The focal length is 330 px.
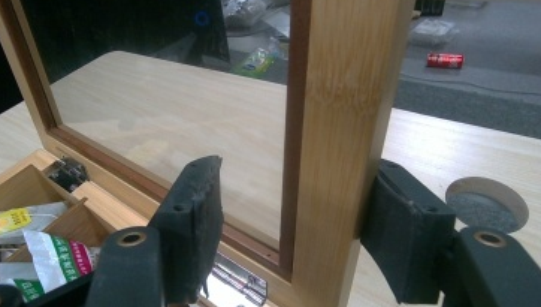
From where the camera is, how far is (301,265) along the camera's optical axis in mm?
111

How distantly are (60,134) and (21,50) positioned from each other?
0.053m

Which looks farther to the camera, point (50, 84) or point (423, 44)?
point (423, 44)

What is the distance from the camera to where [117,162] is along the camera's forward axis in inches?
7.00

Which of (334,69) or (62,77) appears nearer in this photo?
(334,69)

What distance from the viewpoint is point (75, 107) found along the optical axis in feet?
0.617

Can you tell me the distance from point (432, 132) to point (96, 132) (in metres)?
0.266

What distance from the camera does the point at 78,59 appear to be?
0.169 metres

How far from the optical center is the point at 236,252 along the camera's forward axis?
13.0cm

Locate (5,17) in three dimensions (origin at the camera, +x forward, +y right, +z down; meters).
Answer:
(0.169, -0.142, -0.073)

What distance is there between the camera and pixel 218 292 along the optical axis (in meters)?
0.134

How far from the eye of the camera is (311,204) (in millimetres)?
82

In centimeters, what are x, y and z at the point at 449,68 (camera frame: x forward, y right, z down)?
(144.1, 77.8, -37.2)

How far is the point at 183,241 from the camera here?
0.070 meters

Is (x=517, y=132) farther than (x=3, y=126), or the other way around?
(x=517, y=132)

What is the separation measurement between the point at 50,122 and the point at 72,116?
2.6cm

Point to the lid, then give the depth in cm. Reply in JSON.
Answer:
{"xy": [339, 128], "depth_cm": 7.0}

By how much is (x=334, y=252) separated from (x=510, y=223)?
0.675 ft
